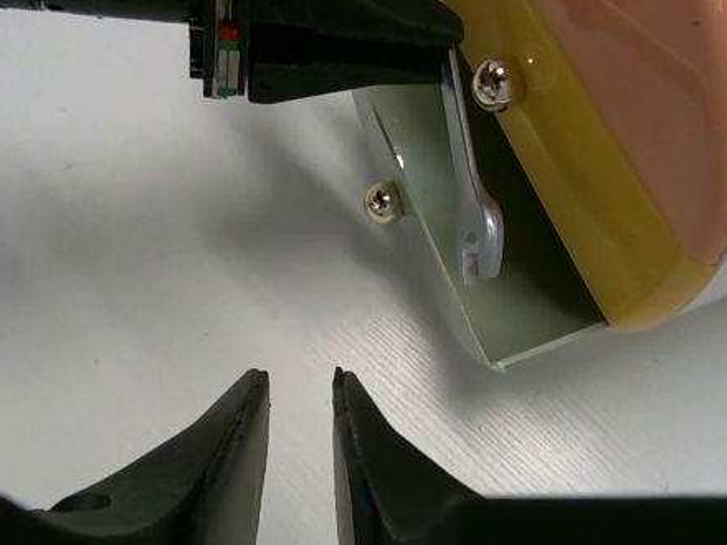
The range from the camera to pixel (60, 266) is 17 in.
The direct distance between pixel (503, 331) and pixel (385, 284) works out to 5 in.
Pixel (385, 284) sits 16 in from the camera.
